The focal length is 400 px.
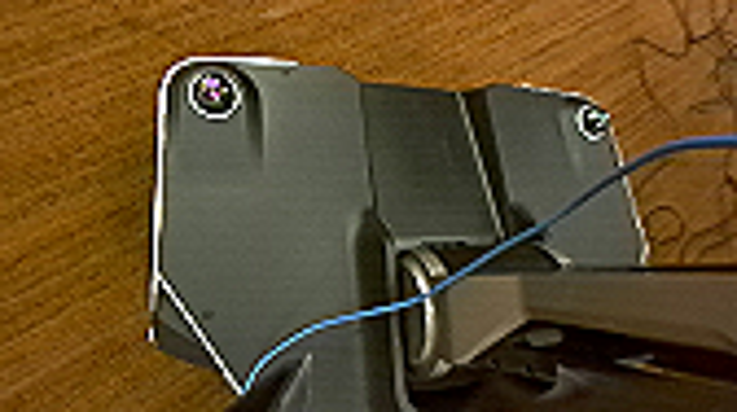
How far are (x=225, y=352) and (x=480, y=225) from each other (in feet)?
1.118

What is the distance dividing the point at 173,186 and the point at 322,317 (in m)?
0.197

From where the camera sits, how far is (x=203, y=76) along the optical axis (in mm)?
422

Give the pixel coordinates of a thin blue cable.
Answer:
(471, 265)

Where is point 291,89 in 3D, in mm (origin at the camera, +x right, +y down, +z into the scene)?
(-87, -133, 455)

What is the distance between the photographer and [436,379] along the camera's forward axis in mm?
376

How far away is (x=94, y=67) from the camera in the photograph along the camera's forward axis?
663 millimetres

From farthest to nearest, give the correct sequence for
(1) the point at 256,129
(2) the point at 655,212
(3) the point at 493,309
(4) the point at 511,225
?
(2) the point at 655,212, (4) the point at 511,225, (1) the point at 256,129, (3) the point at 493,309

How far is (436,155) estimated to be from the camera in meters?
0.542

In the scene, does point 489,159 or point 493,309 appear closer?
point 493,309

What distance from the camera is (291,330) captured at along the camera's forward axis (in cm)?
38.0

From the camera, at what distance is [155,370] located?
627mm

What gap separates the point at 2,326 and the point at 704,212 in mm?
1548

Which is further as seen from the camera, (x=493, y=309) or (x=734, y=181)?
(x=734, y=181)

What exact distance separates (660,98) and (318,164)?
1126mm

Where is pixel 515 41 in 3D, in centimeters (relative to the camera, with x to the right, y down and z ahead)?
(35.5, -39.8, 96.2)

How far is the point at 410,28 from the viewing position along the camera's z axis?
2.854 ft

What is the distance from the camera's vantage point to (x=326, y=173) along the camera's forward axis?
0.439 metres
